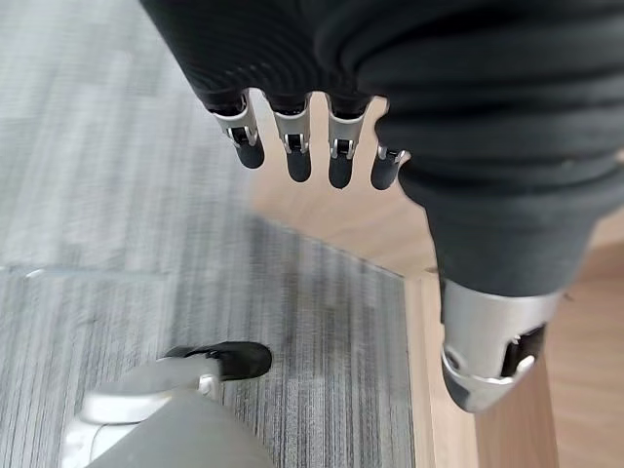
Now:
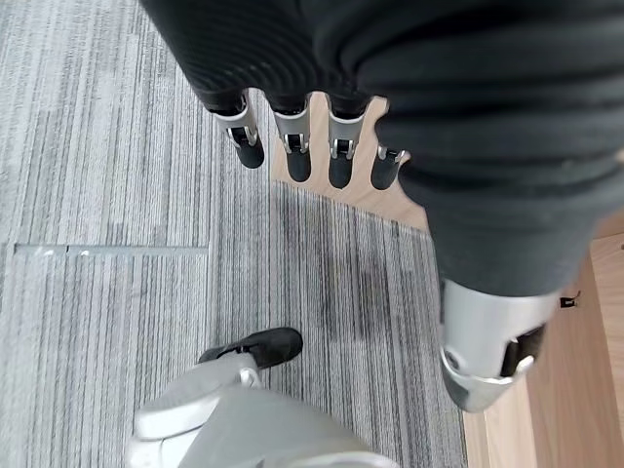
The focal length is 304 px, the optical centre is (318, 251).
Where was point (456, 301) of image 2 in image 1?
on the gripper
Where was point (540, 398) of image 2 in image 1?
[487, 440]
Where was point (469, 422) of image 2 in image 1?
[420, 463]
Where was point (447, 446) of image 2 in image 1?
out of view
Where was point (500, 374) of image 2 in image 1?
on the gripper
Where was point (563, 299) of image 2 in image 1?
hidden
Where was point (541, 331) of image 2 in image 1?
on the gripper
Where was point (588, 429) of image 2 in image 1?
out of view
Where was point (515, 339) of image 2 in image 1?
on the gripper
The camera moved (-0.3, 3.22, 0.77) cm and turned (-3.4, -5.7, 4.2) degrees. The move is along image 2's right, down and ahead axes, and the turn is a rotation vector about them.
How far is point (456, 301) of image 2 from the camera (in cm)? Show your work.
Match in image 1: it moves with the camera, so can't triangulate
Depth ≈ 7.2 cm
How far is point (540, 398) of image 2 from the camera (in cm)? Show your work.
Match in image 1: (487, 440)
Lens distortion: small
Without the rotation = (487, 440) rotated by (3.4, 5.7, -4.2) degrees = (536, 413)
Shift in y = 413 - 398 = 15 px
Pixels from centre = 413 - 251 = 162 px
Depth = (focal length × move down - pixels from centre × move ahead) / shift = (304 × 3.22 - 162 × 0.77) / 15 = (978.88 - 124.74) / 15 = 854.14 / 15 = 56.9 cm
